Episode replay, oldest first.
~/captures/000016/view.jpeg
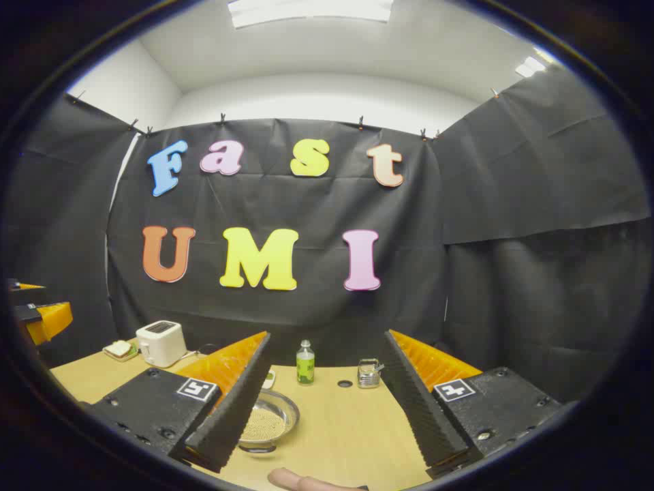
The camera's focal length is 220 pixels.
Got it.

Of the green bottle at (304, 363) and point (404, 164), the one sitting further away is point (404, 164).
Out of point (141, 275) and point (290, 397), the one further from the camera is point (141, 275).
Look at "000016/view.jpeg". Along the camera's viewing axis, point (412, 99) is 165.6 centimeters out.
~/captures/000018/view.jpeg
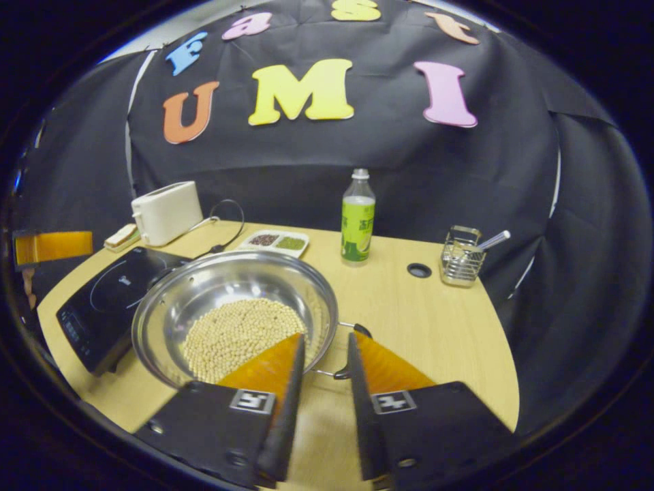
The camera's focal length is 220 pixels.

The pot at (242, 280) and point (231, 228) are 36.1 centimeters apart.
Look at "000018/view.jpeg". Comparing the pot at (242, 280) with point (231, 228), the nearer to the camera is the pot at (242, 280).
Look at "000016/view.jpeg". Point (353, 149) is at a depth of 110.5 centimeters.
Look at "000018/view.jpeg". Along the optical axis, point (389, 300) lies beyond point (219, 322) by 8.0 centimeters.
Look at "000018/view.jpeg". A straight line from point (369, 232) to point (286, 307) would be 22.8 centimeters long.
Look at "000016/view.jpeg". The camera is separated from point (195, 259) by 90.3 centimeters.
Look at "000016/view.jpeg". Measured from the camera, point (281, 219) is 101.0 centimeters away.
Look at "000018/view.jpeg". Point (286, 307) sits 30.4 centimeters from the camera.
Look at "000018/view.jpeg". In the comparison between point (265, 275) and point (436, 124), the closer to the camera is point (265, 275).
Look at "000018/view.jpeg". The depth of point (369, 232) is 42.3 centimeters.
